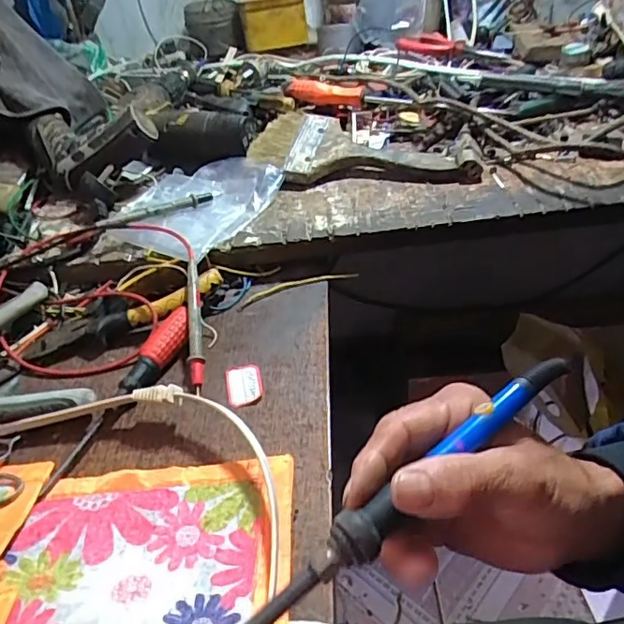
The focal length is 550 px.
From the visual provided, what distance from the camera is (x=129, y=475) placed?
0.335 m

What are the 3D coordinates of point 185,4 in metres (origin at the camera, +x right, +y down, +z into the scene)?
(-0.194, -0.470, 0.842)

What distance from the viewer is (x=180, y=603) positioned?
0.853 feet

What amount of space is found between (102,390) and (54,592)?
161 mm

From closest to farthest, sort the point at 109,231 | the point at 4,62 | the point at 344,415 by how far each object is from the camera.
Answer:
the point at 109,231, the point at 4,62, the point at 344,415

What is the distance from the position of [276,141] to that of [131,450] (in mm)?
345

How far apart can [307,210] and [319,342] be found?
0.149 m

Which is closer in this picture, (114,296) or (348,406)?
(114,296)

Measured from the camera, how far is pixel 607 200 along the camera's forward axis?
471mm

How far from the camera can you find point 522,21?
82.8 centimetres

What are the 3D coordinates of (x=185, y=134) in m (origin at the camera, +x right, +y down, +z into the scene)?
(-0.134, -0.188, 0.584)

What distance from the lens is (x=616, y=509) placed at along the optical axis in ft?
0.891

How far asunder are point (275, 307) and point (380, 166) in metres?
0.193

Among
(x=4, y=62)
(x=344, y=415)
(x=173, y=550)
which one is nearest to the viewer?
(x=173, y=550)

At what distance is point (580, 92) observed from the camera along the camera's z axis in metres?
0.587

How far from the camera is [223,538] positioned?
0.295m

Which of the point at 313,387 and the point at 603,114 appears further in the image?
the point at 603,114

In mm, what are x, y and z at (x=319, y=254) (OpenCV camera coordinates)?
(6, -51, 487)

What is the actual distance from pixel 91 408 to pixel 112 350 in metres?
0.072

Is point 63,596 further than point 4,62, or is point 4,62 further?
point 4,62

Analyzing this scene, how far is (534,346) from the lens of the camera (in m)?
1.013

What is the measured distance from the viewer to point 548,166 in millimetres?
524

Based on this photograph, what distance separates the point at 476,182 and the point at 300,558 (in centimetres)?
37.5
